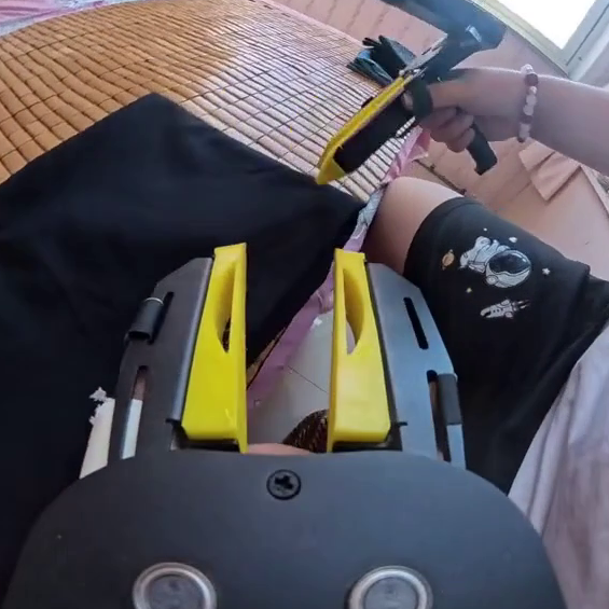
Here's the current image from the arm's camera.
**Which is farther from the spot the photo was taken from, the spot at [436, 77] or the spot at [511, 307]?**
The farther one is the spot at [511, 307].

**which one closer to camera, the spot at [400, 164] or the spot at [371, 208]?**
It looks like the spot at [371, 208] is nearer.

**Could you check if the spot at [294, 70] is closer to the camera than 1000 mm?**
Yes

**Need to know if the spot at [310, 98] is further from the camera than the spot at [326, 7].**
No

**I'm wondering how far the spot at [371, 208] is from the spot at [400, 164].**
About 181 mm.

